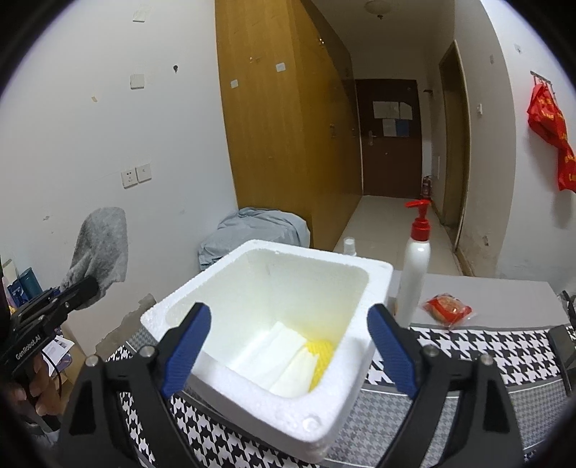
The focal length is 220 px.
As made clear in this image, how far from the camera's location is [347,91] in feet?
7.506

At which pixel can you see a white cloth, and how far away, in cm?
[277,351], 26.7 cm

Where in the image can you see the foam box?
(346, 403)

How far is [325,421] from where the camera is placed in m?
0.082

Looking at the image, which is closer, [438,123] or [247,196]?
[247,196]

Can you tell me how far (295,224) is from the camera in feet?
4.524

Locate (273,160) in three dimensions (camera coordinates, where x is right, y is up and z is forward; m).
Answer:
(-0.095, 0.547, 1.360)

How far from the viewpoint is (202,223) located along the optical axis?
1.343m

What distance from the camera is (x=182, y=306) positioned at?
18.4 centimetres

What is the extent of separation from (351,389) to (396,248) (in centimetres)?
212.9

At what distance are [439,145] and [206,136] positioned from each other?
2816mm

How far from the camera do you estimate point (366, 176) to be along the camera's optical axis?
11.393 ft

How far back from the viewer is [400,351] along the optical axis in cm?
7.0

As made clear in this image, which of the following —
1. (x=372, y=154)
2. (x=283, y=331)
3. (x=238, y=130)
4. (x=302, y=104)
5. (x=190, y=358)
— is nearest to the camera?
(x=190, y=358)

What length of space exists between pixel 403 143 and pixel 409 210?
113.9 centimetres

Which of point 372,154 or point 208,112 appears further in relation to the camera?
point 372,154

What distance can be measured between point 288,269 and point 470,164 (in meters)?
1.988

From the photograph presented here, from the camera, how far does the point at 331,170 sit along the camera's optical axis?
5.899ft

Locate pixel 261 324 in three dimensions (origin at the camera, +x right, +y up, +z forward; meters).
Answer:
(-0.037, -0.112, 0.296)
